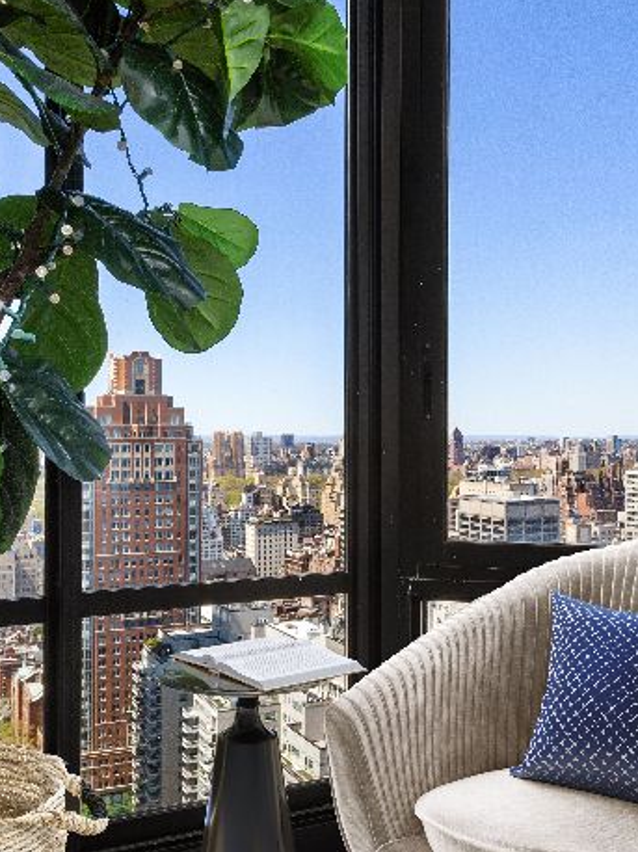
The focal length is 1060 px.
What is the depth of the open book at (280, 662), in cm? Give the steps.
Endpoints: (177, 656), (362, 666)
Physical size: about 38.5 cm
Size in pixels = sqrt((362 - 177)^2 + (666 - 656)^2) = 185 px
Depth = focal length * physical size / size in pixels = 1060 * 38.5 / 185 = 220.6 cm
